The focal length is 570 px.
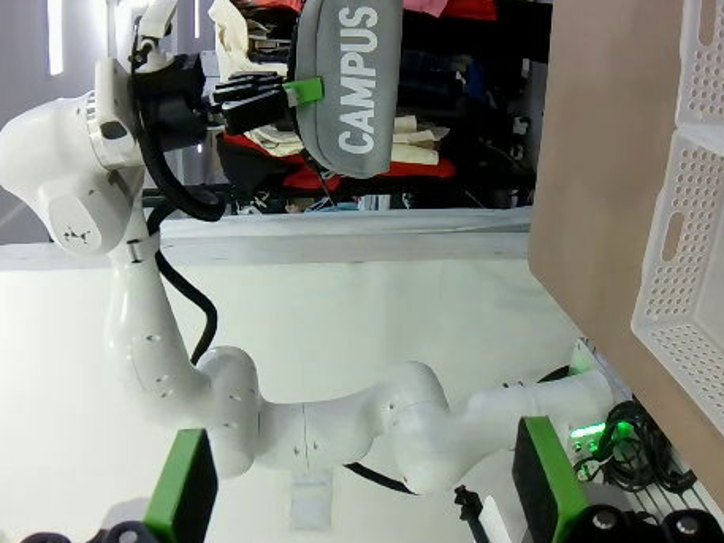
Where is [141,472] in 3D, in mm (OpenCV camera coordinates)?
(-850, 779, 2032)

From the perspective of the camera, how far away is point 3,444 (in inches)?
75.50

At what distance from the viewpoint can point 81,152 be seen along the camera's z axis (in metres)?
0.508

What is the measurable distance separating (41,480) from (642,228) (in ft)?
7.632

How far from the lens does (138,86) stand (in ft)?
1.601

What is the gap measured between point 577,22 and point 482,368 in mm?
1475

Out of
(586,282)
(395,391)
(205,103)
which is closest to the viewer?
(205,103)

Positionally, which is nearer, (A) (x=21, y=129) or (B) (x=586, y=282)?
(A) (x=21, y=129)

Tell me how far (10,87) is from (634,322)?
2.517 m

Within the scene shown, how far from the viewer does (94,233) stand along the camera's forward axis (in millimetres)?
547

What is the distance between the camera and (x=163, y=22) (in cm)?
46.6

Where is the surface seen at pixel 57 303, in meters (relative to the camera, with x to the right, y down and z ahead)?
(-1.008, 0.105, 1.732)

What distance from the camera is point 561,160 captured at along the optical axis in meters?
0.831

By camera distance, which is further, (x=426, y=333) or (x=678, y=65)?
(x=426, y=333)

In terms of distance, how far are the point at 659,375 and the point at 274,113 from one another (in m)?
0.514

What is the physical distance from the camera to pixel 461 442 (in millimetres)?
857

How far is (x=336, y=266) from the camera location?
5.914ft

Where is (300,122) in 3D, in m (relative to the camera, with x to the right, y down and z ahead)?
(-0.061, -0.147, 0.555)

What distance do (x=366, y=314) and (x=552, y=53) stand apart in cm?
119.2

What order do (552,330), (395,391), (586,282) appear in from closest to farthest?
(586,282), (395,391), (552,330)

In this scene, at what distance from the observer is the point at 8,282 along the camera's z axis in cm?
168.0

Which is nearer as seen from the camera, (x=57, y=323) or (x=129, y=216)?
(x=129, y=216)

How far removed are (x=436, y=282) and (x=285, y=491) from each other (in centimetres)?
106.7
